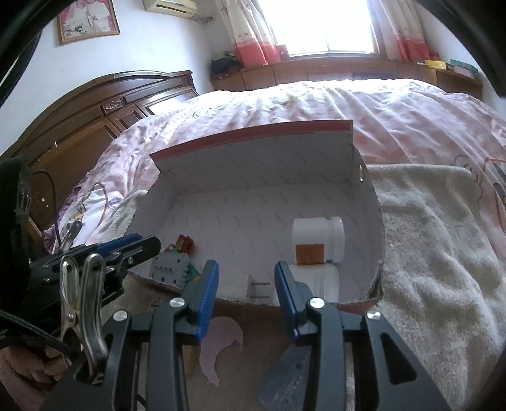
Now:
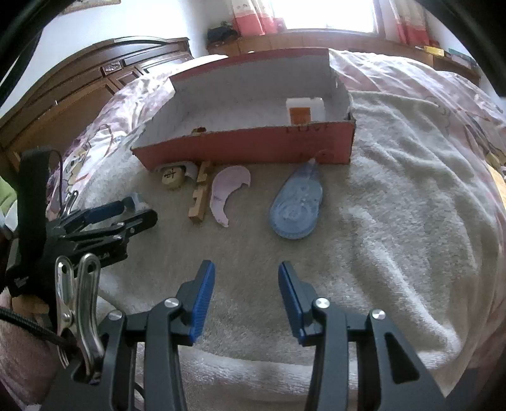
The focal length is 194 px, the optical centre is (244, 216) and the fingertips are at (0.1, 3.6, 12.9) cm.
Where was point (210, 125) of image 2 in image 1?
[200, 228]
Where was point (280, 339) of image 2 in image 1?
out of view
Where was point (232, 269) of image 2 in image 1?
out of view
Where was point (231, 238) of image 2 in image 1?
[221, 398]
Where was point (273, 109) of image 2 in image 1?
[277, 212]
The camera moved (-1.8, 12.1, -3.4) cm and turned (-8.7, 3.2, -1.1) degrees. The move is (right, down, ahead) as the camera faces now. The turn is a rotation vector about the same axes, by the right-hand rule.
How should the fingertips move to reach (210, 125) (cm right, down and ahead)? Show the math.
Match in image 1: (200, 228)
Lens distortion: too large to triangulate
Depth: about 28.0 cm
Right of the camera: about -5.4 cm
Down from the camera: about -14.5 cm
From the fingertips = (right, down, depth) - fingertips = (-5.4, -14.5, 28.0) - (0.1, 3.6, 12.9) = (-5.5, -18.1, 15.1) cm
Is that point where the fingertips would close? no
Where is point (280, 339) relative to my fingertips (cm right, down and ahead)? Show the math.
Match in image 1: out of view, so can't triangulate
Depth: about 11.5 cm
Right of the camera: about 2.5 cm
Down from the camera: about 8.6 cm
From the fingertips = (right, down, depth) - fingertips = (2.5, 8.6, 11.5) - (0.1, 3.6, 12.9) = (2.4, 5.0, -1.4) cm
Is that point where the fingertips would close? no
